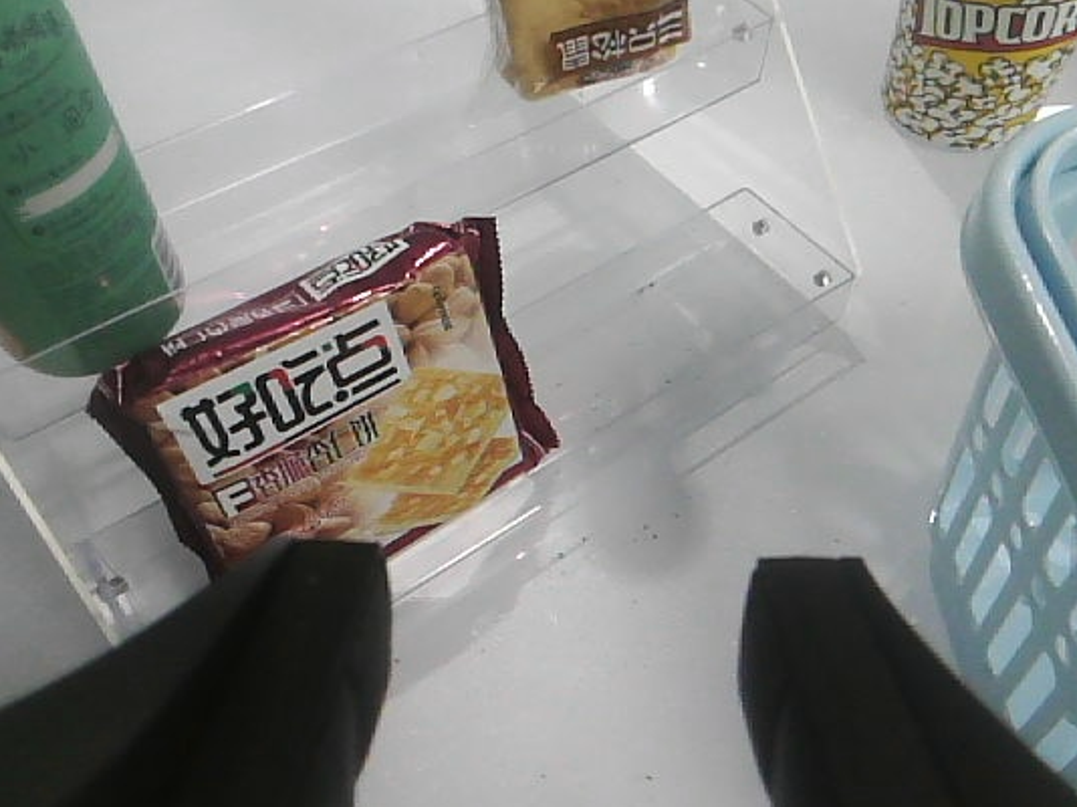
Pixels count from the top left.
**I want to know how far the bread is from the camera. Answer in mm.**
Around 395mm

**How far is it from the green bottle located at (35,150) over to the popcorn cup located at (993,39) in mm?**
Around 446mm

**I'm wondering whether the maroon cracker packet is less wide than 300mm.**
Yes

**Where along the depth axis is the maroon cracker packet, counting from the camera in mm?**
Around 342mm

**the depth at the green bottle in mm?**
Around 274mm

